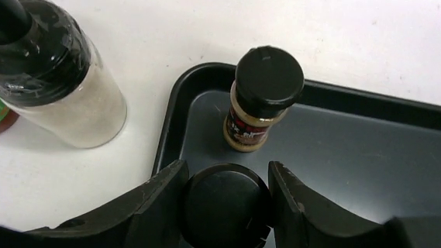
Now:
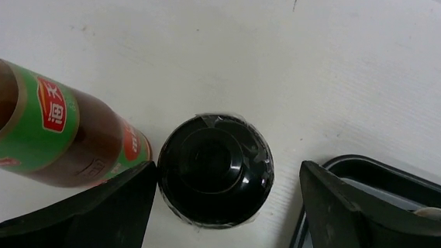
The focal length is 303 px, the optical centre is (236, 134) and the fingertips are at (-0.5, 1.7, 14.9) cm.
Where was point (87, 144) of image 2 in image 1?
out of view
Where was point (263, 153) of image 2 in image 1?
[65, 21]
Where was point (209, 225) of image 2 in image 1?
[7, 76]
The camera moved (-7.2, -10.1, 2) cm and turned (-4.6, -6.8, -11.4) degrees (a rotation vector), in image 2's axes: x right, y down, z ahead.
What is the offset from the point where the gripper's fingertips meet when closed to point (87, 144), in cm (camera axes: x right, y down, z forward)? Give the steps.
In image 1: out of view, so can't triangulate
Depth ≈ 14.0 cm
Right of the camera = (x − centre x) × depth ÷ focal length = (87 − 236) × 14.0 ÷ 303 = -6.9 cm
Down from the camera = (y − centre y) × depth ÷ focal length = (144 − 134) × 14.0 ÷ 303 = 0.5 cm
From the fingertips = (right, down, depth) − fingertips = (-6.9, 0.5, 14.0) − (-0.5, 1.7, 14.9) = (-6.4, -1.2, -0.9) cm
Is that point where the fingertips would close? no
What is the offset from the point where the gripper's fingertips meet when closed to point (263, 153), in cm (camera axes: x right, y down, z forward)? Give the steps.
In image 1: (65, 21)
Lens distortion: small
With the camera's turn undone = (65, 21) rotated by (4.6, 6.8, 11.4) degrees = (131, -29)
Disparity in y = -29 − 153 = -182 px
Pixels from centre = -29 − 134 = -163 px
Depth = (focal length × move down − pixels from centre × move ahead) ÷ disparity = (303 × (-10.1) − (-163) × 2) ÷ (-182) = (-3060.3 − (-326)) ÷ (-182) = -2734.3 ÷ (-182) = 15.0 cm
Right of the camera = (x − centre x) × depth ÷ focal length = (263 − 236) × 15.0 ÷ 303 = 1.3 cm
Down from the camera = (y − centre y) × depth ÷ focal length = (153 − 134) × 15.0 ÷ 303 = 0.9 cm
From the fingertips = (right, down, depth) − fingertips = (1.3, 0.9, 15.0) − (-0.5, 1.7, 14.9) = (1.8, -0.8, 0.1) cm
Is that point where the fingertips would close? maybe
